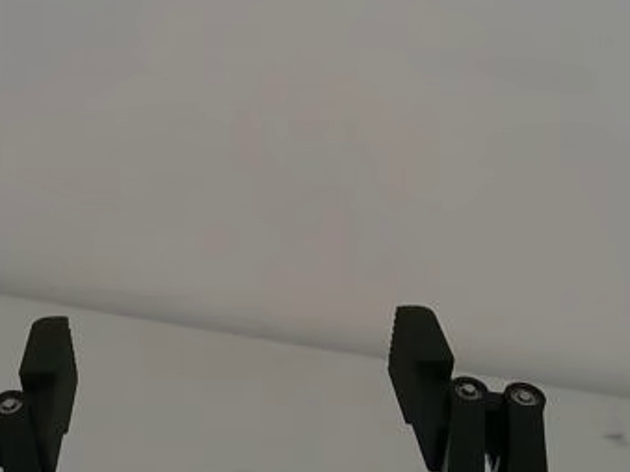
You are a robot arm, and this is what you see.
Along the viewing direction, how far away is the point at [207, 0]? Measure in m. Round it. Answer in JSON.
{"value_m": 0.33}
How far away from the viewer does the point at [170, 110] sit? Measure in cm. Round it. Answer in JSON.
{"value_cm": 36}
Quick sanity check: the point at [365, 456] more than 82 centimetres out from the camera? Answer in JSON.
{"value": false}
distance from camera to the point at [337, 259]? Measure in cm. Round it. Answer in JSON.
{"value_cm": 40}
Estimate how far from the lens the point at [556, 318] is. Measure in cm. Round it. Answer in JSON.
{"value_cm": 42}
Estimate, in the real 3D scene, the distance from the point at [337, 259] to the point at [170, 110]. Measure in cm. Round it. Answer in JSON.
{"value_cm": 12}
